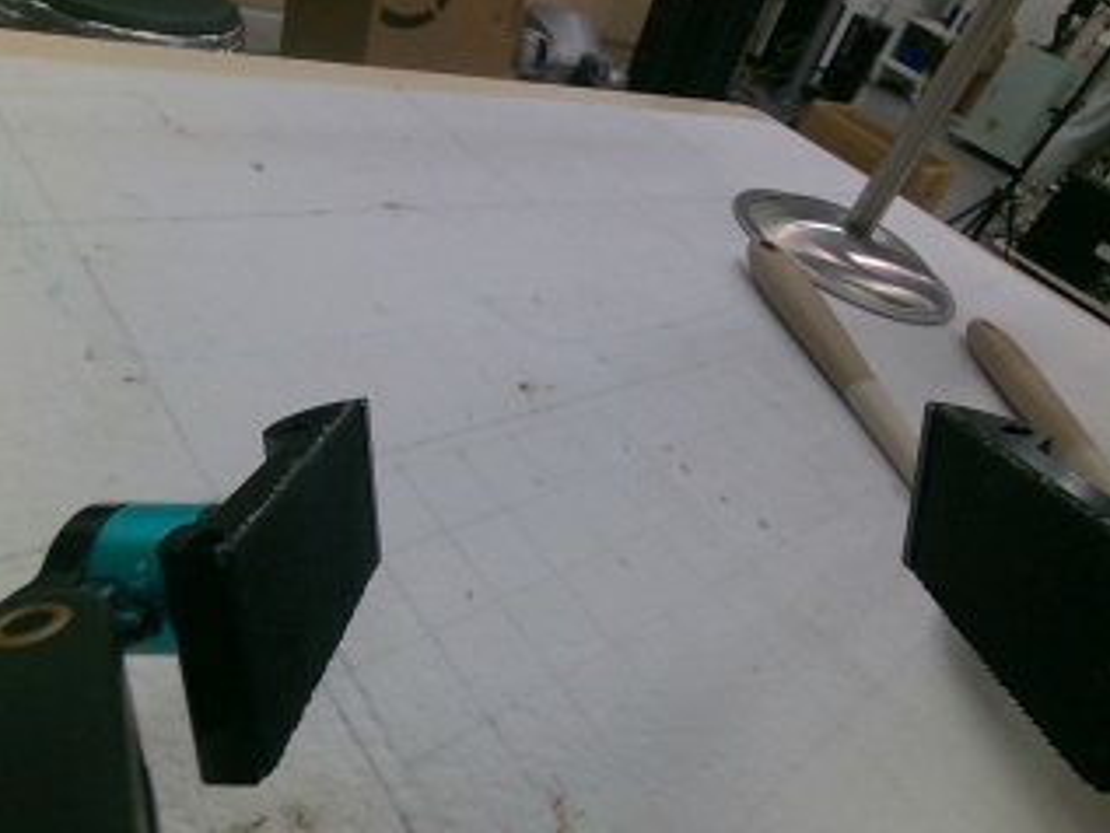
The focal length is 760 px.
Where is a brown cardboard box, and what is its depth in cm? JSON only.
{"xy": [439, 33], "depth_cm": 177.1}
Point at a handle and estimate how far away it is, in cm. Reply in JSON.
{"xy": [796, 299], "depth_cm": 35.5}
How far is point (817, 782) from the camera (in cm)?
17.7
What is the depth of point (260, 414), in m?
0.207
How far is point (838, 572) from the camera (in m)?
0.237
